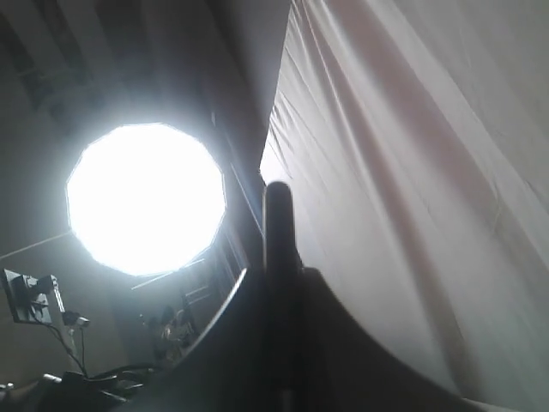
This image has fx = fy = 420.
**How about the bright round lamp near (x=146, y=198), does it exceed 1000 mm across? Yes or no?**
no

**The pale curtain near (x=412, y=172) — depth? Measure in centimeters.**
83.3

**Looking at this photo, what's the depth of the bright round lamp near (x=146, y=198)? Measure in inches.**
99.8

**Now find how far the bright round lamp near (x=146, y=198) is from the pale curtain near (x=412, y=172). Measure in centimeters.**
199.4

